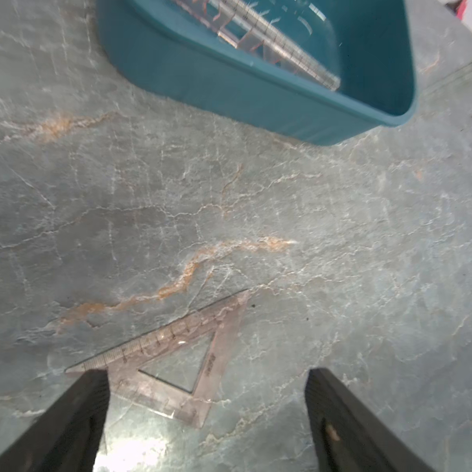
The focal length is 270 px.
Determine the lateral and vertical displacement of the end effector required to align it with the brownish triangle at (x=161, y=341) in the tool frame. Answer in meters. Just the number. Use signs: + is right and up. [-0.024, -0.039]
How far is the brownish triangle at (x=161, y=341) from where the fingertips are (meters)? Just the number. 0.070
